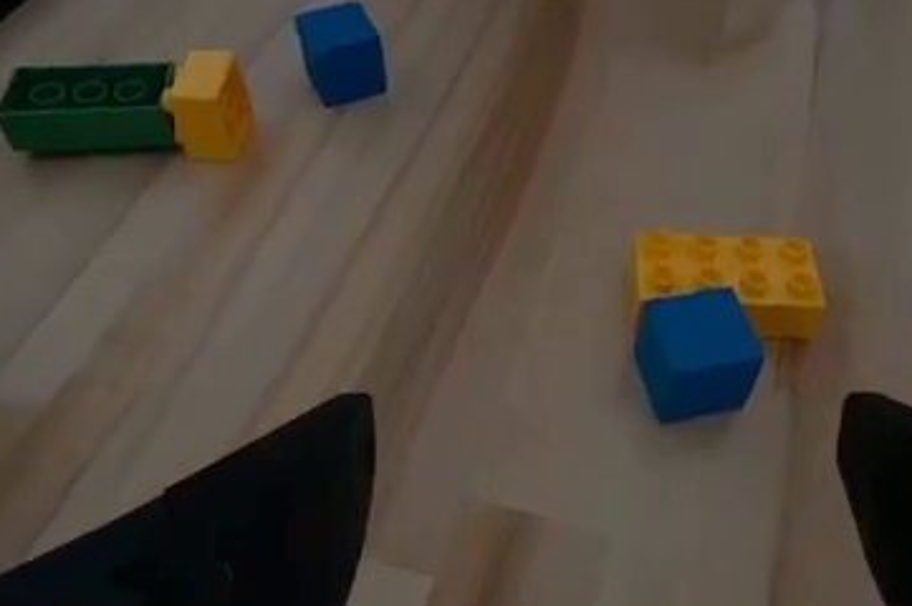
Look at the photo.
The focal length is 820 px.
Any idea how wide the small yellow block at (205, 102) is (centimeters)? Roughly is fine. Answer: Around 3 centimeters, I'd say.
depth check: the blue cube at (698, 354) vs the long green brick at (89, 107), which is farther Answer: The long green brick, I'd say.
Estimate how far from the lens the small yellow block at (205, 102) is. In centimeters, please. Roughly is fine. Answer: Estimated at 31 centimeters.
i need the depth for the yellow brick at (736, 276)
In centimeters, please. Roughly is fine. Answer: About 28 centimeters from the camera.
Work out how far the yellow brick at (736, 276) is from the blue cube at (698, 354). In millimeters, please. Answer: About 46 millimeters.
